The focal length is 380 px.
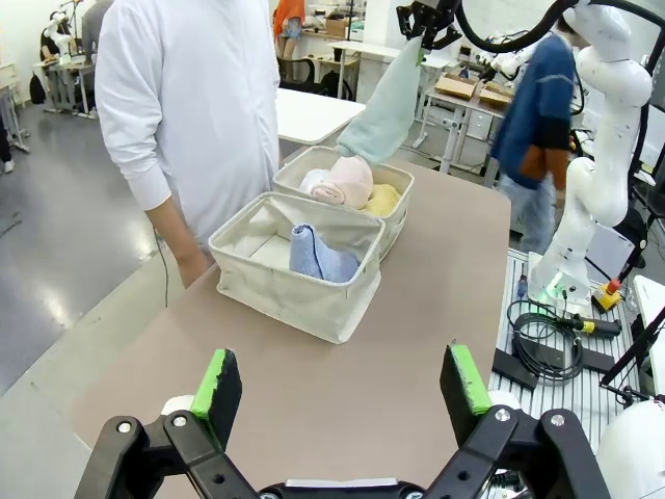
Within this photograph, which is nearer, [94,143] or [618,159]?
[618,159]

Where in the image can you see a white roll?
(314, 182)

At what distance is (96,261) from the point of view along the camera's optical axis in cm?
197.2

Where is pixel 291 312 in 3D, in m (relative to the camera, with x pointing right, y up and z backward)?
(-0.070, -0.102, -0.656)

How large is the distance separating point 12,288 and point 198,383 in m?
2.08

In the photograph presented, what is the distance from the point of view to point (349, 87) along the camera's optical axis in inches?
160.92

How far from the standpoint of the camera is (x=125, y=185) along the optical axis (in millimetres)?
2653

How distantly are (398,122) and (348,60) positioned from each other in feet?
12.31

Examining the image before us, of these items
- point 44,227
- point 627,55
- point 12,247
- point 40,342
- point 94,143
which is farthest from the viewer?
point 94,143

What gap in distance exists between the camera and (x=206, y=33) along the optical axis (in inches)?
24.53

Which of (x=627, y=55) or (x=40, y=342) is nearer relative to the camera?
(x=627, y=55)

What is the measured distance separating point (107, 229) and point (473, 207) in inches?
88.32

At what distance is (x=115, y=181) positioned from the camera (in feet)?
8.79

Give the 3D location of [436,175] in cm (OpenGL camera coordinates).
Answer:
(34.8, 26.1, -119.1)

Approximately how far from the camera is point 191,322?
2.135ft

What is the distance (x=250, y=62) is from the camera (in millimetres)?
740

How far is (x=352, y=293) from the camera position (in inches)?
24.51

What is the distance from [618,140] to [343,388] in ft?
2.59
